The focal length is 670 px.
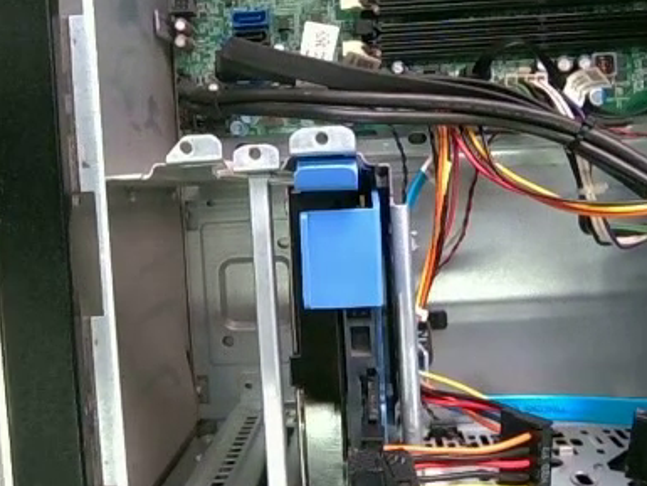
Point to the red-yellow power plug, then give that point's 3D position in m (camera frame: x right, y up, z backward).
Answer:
[476, 451], at (0.042, -0.057, -0.183)

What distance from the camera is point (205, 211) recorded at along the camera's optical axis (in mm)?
335

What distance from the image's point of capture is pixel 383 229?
0.610 feet

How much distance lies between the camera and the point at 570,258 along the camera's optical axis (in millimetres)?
329

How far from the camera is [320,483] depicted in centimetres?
18.5

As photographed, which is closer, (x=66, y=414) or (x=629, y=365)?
(x=66, y=414)

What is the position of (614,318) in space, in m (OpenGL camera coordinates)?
(0.145, -0.038, -0.329)

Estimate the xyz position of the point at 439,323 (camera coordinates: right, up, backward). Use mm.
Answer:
(58, -40, -335)

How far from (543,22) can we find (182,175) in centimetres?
19.3

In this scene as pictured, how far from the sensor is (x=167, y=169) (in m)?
0.18

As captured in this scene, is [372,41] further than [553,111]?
Yes

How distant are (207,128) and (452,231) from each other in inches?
5.10

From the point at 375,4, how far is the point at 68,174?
0.612 feet

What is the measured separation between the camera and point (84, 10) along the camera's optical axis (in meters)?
0.17

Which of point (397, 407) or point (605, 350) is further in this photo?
point (605, 350)

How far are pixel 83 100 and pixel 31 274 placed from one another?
0.04 meters

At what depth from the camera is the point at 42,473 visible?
0.17m

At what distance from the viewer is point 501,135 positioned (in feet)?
1.06
